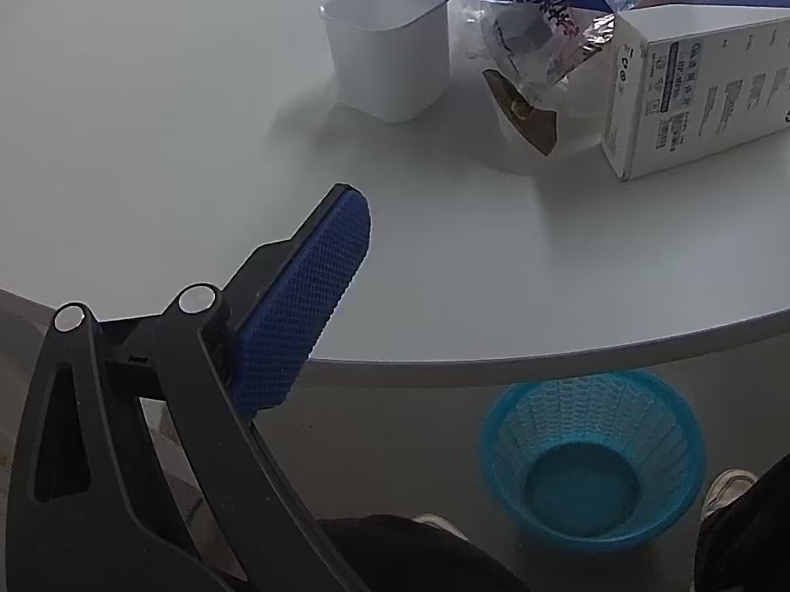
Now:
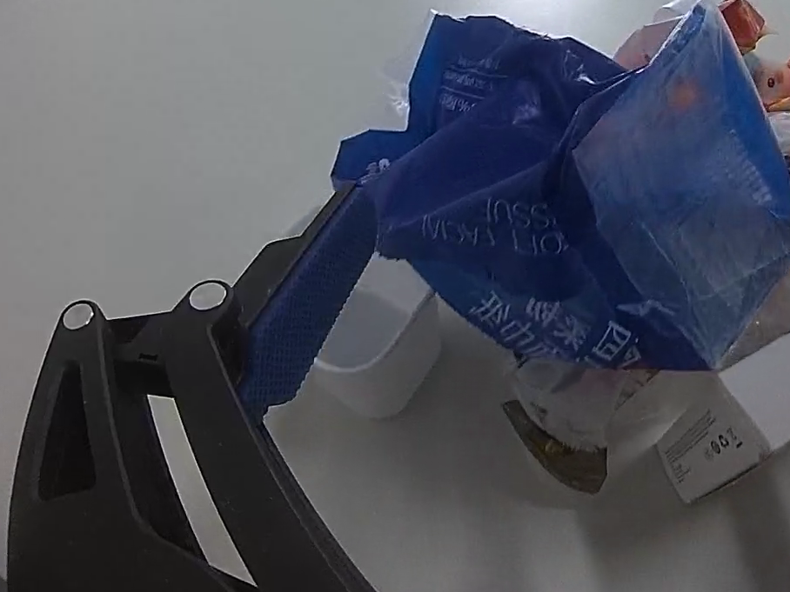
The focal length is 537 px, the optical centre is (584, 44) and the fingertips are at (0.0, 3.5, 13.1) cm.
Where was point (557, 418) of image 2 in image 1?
[519, 74]
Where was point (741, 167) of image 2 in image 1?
out of view
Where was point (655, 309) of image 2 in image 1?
out of view
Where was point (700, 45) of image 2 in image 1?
out of view
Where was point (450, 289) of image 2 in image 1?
out of view
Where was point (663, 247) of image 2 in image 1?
out of view
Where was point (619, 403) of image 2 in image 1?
[563, 72]
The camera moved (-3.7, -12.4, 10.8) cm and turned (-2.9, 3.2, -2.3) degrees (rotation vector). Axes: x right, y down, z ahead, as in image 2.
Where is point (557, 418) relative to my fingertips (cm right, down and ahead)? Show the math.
Match in image 1: (519, 74)
Lens distortion: too large to triangulate
Estimated depth ≈ 14.9 cm
Right of the camera ≈ -0.9 cm
Down from the camera ≈ 12.7 cm
Offset = (right, down, depth) − fingertips = (-0.9, 12.7, 14.9) − (0.0, 3.5, 13.1) = (-0.9, 9.2, 1.8) cm
Between the fingers? no
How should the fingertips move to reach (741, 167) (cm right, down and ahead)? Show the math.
Match in image 1: out of view, so can't triangulate
Estimated depth ≈ 15.5 cm
Right of the camera ≈ 4.8 cm
Down from the camera ≈ 3.7 cm
Offset = (right, down, depth) − fingertips = (4.8, 3.7, 15.5) − (0.0, 3.5, 13.1) = (4.8, 0.2, 2.4) cm
Between the fingers? no
